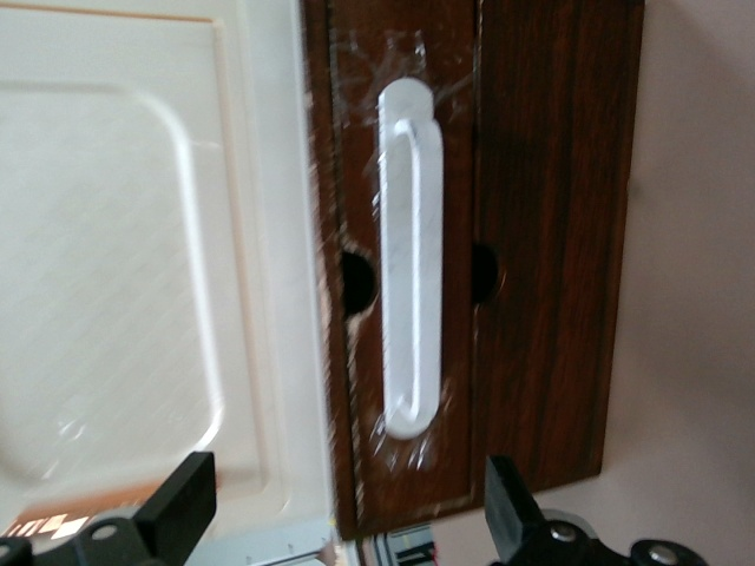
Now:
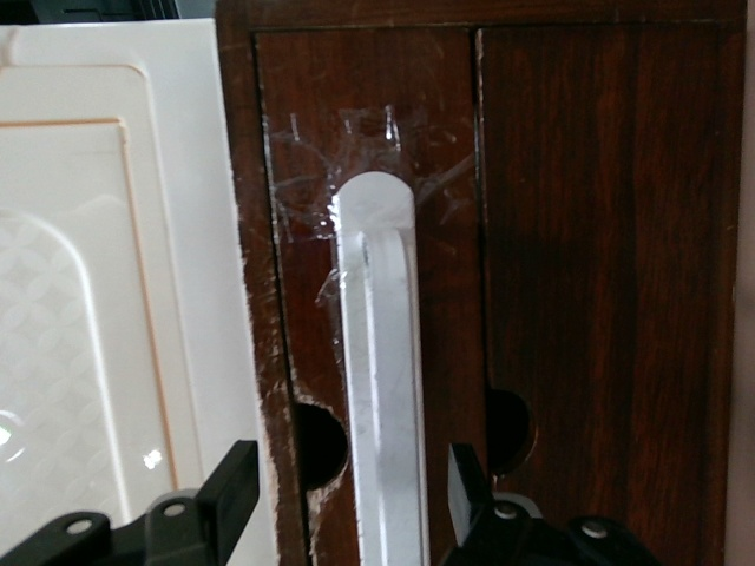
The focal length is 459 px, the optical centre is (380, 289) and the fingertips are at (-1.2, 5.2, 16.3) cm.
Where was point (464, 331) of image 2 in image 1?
[460, 202]
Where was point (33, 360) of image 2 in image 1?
[135, 215]
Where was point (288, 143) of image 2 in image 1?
[347, 52]
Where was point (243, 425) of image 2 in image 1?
[299, 269]
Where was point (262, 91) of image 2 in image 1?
[331, 10]
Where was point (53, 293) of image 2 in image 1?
[153, 159]
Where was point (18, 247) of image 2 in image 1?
[126, 118]
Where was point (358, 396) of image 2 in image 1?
[390, 242]
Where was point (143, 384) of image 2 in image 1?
[223, 236]
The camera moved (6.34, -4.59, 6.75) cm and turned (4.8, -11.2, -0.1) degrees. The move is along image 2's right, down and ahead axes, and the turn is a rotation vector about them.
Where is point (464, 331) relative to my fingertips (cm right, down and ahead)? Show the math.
Match in image 1: (460, 202)
Lens distortion: small
With the camera's turn undone = (460, 202) rotated by (-4.8, 11.2, 0.1) degrees = (555, 238)
Shift in y = 238 - 331 = -93 px
Pixels from centre = 238 - 289 = -51 px
Depth = (focal length · move down - pixels from centre · move ahead) / shift = (459 · (-4.59) - (-51) · 6.75) / (-93) = (-2106.81 - (-344.25)) / (-93) = -1762.56 / (-93) = 19.0 cm
Right of the camera = (x - centre x) · depth / focal length = (464 - 380) · 19.0 / 459 = 3.5 cm
Down from the camera = (y - centre y) · depth / focal length = (331 - 289) · 19.0 / 459 = 1.7 cm
From the fingertips = (right, down, depth) - fingertips = (3.5, 1.7, 19.0) - (-1.2, 5.2, 16.3) = (4.7, -3.5, 2.7) cm
Between the fingers? no
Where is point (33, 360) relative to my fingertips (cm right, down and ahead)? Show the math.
Match in image 1: (135, 215)
Lens distortion: small
With the camera's turn undone = (135, 215) rotated by (-4.8, 11.2, 0.1) degrees = (242, 258)
Shift in x = 242 - 33 = 209 px
Pixels from centre = 242 - 380 = -138 px
Depth = (focal length · move right - pixels from centre · move ahead) / shift = (459 · 6.34 - (-138) · 6.75) / 209 = (2910.06 - (-931.5)) / 209 = 3841.56 / 209 = 18.4 cm
Right of the camera ≈ -14.1 cm
Down from the camera ≈ 2.9 cm
From the fingertips = (right, down, depth) - fingertips = (-14.1, 2.9, 18.4) - (-1.2, 5.2, 16.3) = (-12.9, -2.3, 2.1) cm
Between the fingers? no
